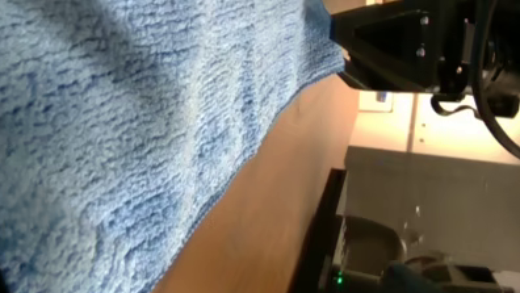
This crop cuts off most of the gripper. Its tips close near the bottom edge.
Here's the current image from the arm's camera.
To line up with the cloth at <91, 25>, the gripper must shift left.
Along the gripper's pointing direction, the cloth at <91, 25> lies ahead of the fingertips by 0.9 in.
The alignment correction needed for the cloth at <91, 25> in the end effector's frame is 1.1 in to the left and 2.0 in up.
